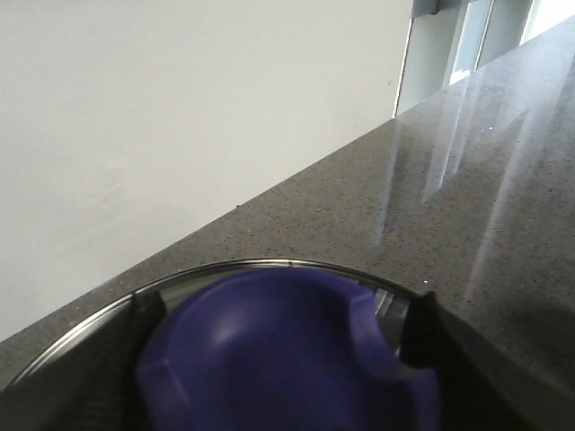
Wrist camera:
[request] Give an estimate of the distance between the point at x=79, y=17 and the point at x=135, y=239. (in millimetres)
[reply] Roughly 182 millimetres in a straight line.
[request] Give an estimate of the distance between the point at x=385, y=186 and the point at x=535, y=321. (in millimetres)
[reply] Roughly 218 millimetres in a straight line.
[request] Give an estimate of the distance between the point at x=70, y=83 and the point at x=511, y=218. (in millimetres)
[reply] Roughly 436 millimetres in a straight line.
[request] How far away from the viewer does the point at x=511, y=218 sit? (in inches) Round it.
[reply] The depth is 19 inches.
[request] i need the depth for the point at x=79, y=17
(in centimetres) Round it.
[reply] Around 28 centimetres.
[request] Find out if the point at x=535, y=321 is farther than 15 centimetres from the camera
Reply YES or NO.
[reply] YES
